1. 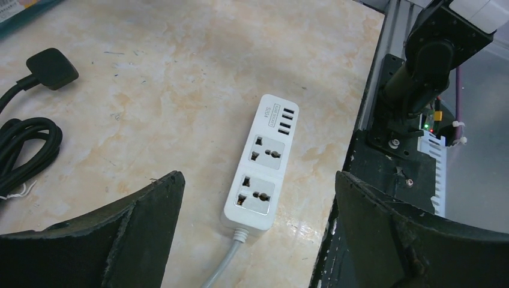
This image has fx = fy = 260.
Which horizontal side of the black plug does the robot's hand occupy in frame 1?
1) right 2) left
1)
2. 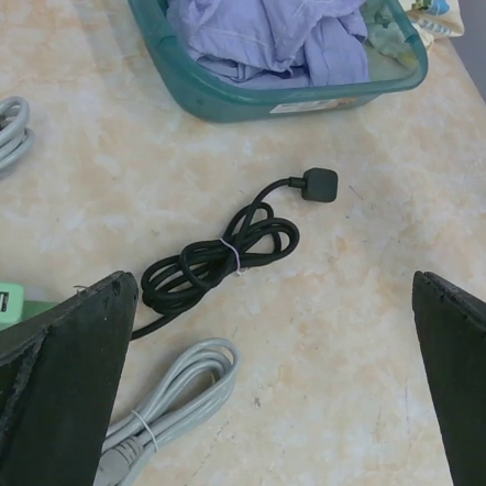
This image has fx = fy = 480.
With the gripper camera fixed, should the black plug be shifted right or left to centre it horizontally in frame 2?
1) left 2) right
1)
